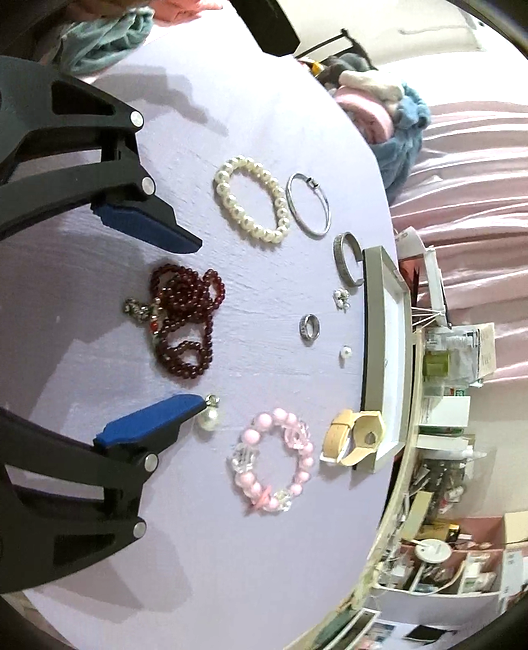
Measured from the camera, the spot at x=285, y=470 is 171 mm away.
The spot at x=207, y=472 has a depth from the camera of 125 mm.
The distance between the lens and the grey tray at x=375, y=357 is 277 mm.
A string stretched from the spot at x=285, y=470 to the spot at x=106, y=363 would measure 150 mm.
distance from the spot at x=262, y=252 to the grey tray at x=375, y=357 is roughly 193 mm
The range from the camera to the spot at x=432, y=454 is 756 mm.
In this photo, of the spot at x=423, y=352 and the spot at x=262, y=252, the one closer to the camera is the spot at x=262, y=252.
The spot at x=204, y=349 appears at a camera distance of 130 mm.
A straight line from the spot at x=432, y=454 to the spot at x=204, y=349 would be 1090 mm long.
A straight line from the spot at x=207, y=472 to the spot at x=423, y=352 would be 804 mm long.
